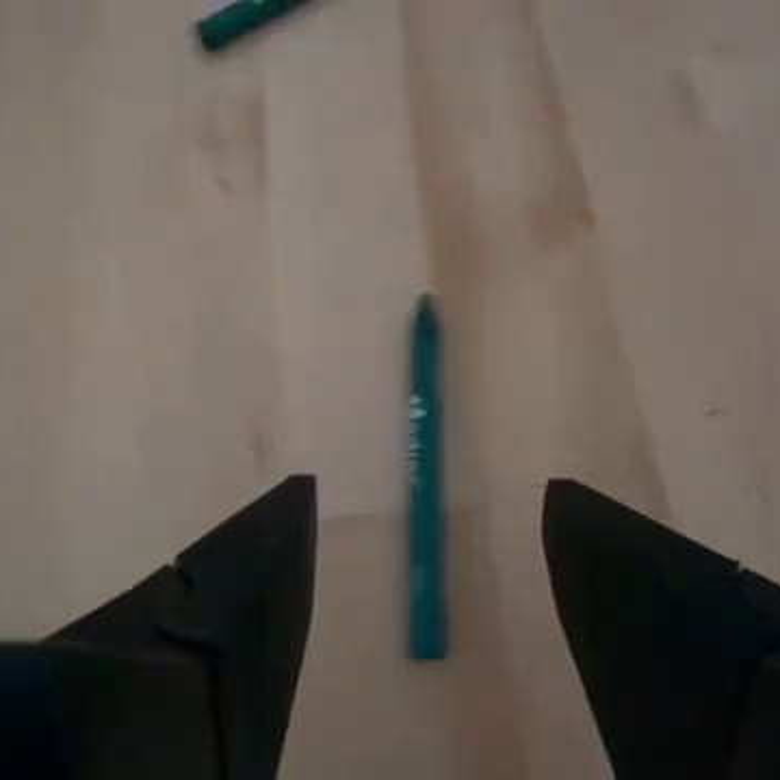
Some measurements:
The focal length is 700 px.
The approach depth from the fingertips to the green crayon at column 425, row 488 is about 5.5 cm.
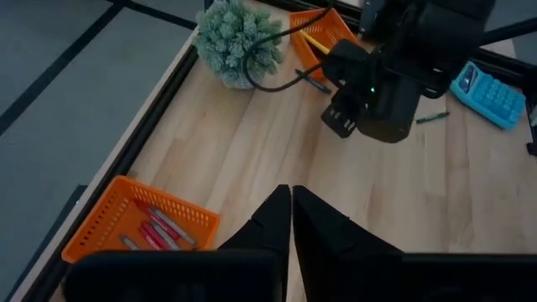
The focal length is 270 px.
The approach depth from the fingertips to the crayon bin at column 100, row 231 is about 20.4 cm.
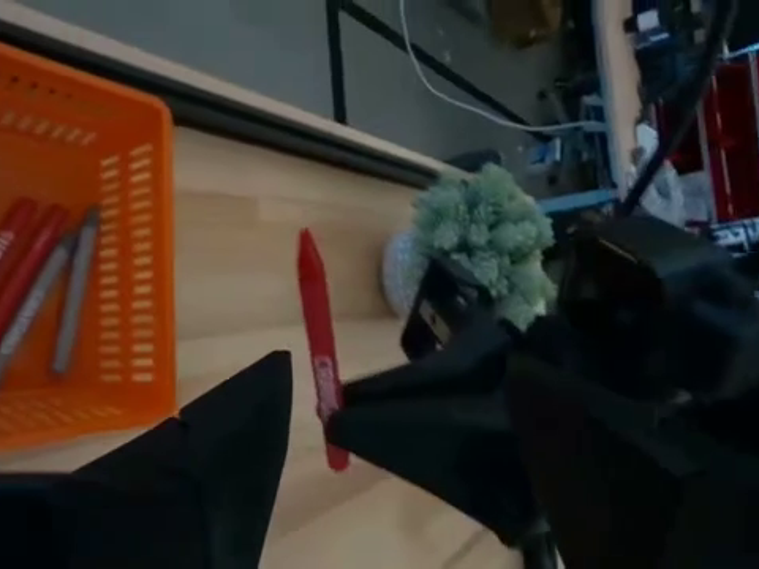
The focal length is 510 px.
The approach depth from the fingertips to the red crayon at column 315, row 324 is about 3.2 cm.
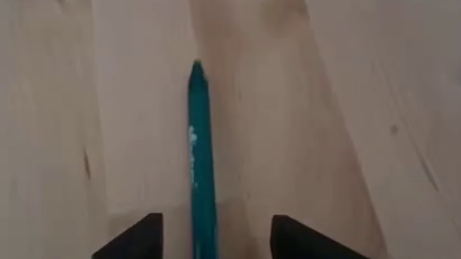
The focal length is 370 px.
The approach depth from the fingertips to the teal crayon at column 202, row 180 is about 2.4 cm.
